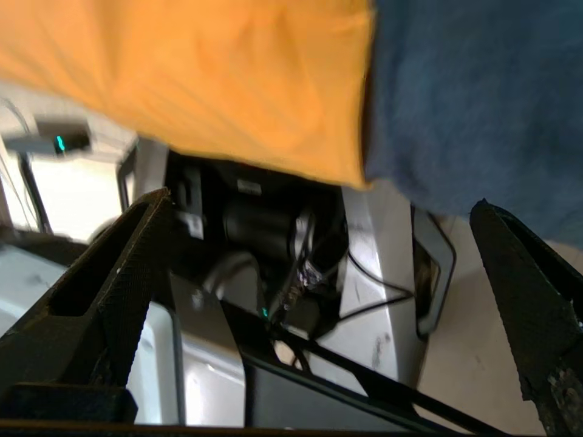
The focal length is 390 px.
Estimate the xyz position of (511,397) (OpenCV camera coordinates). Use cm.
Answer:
(46.1, 37.5, 81.1)

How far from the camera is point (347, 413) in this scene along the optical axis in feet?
0.78

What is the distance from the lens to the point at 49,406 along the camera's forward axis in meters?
0.06

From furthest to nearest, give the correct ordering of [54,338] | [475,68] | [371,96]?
[371,96]
[475,68]
[54,338]

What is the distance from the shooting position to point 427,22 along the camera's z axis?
0.363ft

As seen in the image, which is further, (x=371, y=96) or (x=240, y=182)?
(x=240, y=182)

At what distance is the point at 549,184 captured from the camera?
0.13 metres

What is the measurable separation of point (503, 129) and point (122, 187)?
718 millimetres

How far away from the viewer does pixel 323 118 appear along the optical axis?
150mm

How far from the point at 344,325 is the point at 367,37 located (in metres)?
0.53

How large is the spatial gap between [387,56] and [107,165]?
1.07 metres

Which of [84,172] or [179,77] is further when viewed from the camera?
[84,172]

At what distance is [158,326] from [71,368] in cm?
23.6

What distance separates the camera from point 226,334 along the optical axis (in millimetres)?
281

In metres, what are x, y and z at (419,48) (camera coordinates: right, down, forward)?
(0.038, -0.051, 0.116)

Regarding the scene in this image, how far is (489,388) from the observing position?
0.83 m

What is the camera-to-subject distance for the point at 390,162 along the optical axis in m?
0.16

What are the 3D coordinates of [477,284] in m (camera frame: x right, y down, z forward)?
(0.352, 0.126, 0.737)

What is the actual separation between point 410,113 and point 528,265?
66 mm

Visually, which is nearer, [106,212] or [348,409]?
[348,409]

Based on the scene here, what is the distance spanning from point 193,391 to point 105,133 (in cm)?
90.0

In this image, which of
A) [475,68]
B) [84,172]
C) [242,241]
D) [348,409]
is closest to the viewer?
[475,68]

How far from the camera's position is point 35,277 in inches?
12.92
